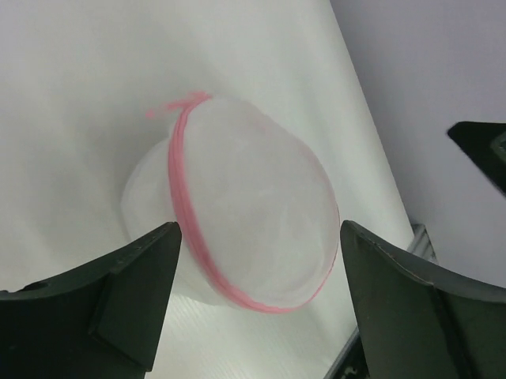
How far ahead of the fingertips is the laundry bag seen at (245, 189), measured along the gripper's pointing direction? (in mm)
52
Where is the laundry bag left-right relative to the gripper fingers, and how far? (in mm)
left: 9
